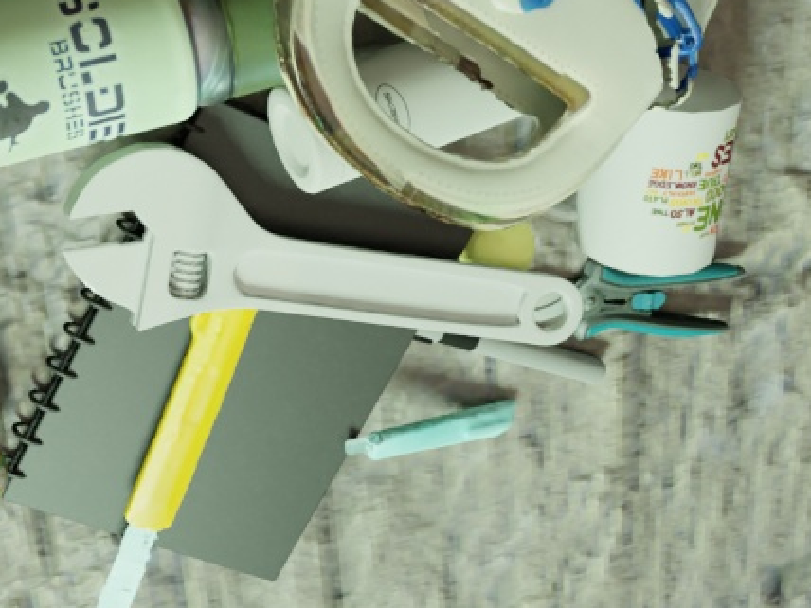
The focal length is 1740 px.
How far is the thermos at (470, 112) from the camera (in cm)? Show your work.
Edges: (288, 175), (723, 81)
Real span parallel to the image plane ≈ 21.4 cm
Span in the image = √((723 - 288)² + (175 - 81)²) = 445 px
Distance = focal length · real span / span in the image = 1740 · 21.4 / 445 = 83.7 cm
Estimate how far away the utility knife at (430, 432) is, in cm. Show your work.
Edges: (346, 454), (516, 414)
Real span parallel to the image plane ≈ 9.4 cm
Span in the image = √((516 - 346)² + (454 - 414)²) = 175 px
Distance = focal length · real span / span in the image = 1740 · 9.4 / 175 = 93.5 cm
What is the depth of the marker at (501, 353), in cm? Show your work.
Edges: (417, 333), (605, 378)
Real span parallel to the image plane ≈ 10.5 cm
Span in the image = √((605 - 417)² + (378 - 333)²) = 193 px
Distance = focal length · real span / span in the image = 1740 · 10.5 / 193 = 94.7 cm
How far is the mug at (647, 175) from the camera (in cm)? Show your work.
Edges: (704, 73), (702, 270)
Real span parallel to the image plane ≈ 10.1 cm
Span in the image = √((704 - 702)² + (270 - 73)²) = 197 px
Distance = focal length · real span / span in the image = 1740 · 10.1 / 197 = 89.2 cm
